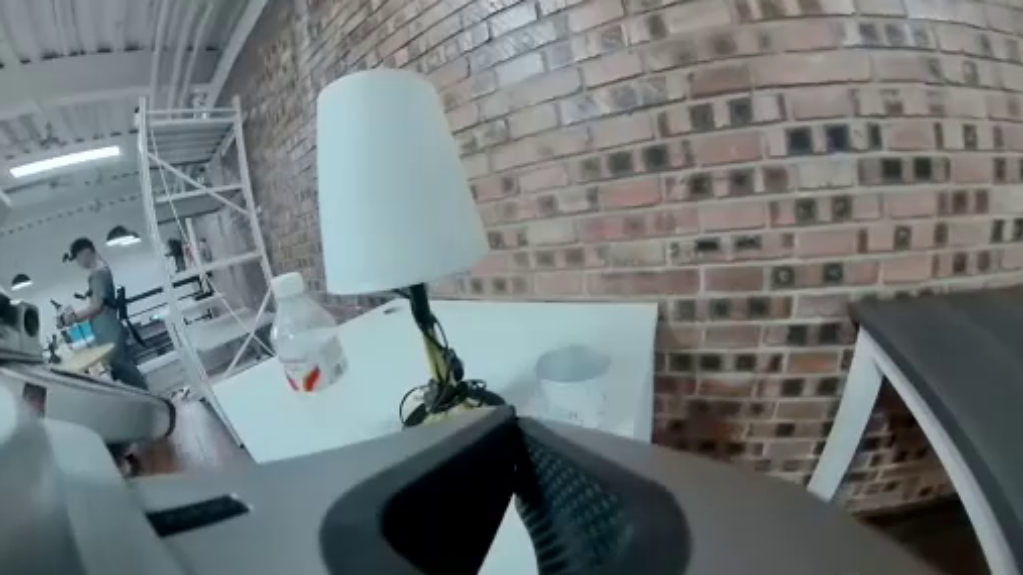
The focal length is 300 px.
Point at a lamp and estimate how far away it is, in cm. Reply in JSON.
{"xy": [394, 184], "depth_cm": 21.4}
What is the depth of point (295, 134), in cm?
112.3
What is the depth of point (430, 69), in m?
0.70
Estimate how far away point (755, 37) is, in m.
0.36
